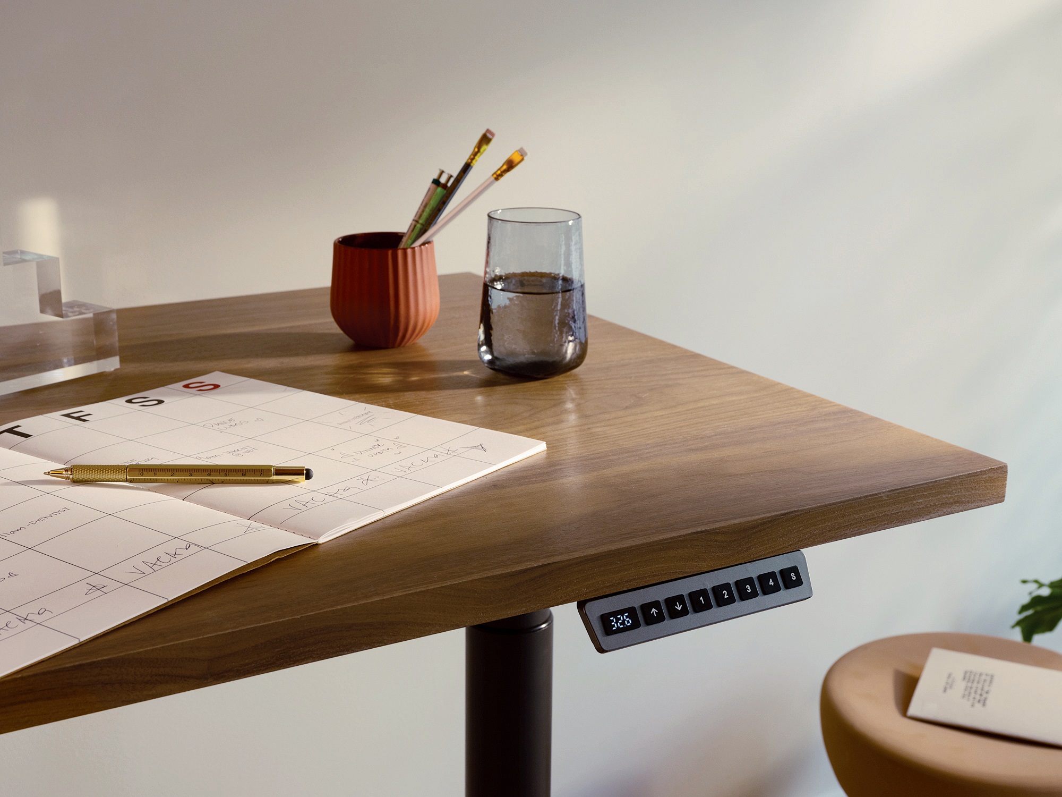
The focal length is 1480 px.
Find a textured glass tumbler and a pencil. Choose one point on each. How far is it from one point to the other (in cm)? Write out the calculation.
Textured glass tumbler: pixel (532, 292), depth ≈ 97.1 cm
Pencil: pixel (473, 195), depth ≈ 102.5 cm
Gap in the image plane ≈ 8.2 cm
Depth gap = 102.5 − 97.1 = 5.4 cm
Distance = √(gap in the image plane² + depth gap²) = √(8.2² + 5.4²) = 9.8 cm
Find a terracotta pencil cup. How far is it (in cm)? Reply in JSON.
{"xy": [383, 289], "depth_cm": 102.5}
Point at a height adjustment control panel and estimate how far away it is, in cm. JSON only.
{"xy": [694, 601], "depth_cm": 80.0}
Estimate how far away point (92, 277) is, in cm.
130.0
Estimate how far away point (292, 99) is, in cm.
135.3
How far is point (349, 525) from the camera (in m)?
0.757
